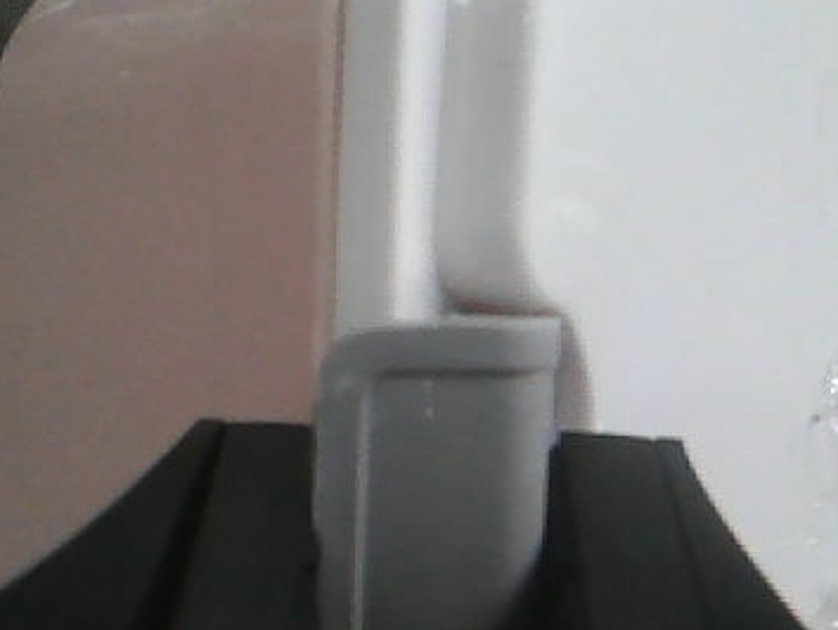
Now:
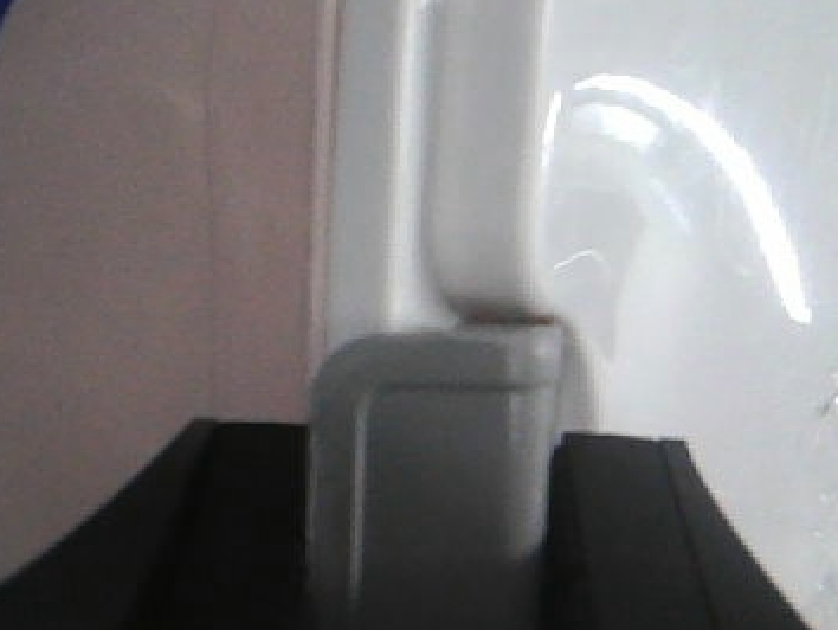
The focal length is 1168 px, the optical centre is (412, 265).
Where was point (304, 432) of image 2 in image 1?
[309, 428]
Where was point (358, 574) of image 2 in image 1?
[359, 578]
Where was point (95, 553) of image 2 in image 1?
[101, 554]
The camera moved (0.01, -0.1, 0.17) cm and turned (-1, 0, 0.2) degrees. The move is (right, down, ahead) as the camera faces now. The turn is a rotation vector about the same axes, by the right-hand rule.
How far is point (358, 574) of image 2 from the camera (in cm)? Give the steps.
Match in image 1: (359, 578)
Lens distortion: small
Corrected for the turn = (359, 578) rotated by (1, 0, -0.2) degrees = (360, 556)
Shift in y = 556 - 574 = -18 px
Pixels from centre = 556 - 265 = 291 px
Depth = (focal length · move down - pixels from centre · move ahead) / shift = (1168 · (-0.1) - 291 · 0.17) / (-18) = (-116.8 - 49.47) / (-18) = -166.27 / (-18) = 9.2 cm
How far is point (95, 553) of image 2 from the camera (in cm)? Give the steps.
Match in image 1: (101, 554)
Lens distortion: small
Corrected for the turn = (101, 554) rotated by (1, 0, -0.2) degrees = (103, 534)
Shift in y = 534 - 553 = -19 px
Pixels from centre = 534 - 265 = 269 px
Depth = (focal length · move down - pixels from centre · move ahead) / shift = (1168 · (-0.1) - 269 · 0.17) / (-19) = (-116.8 - 45.73) / (-19) = -162.53 / (-19) = 8.6 cm
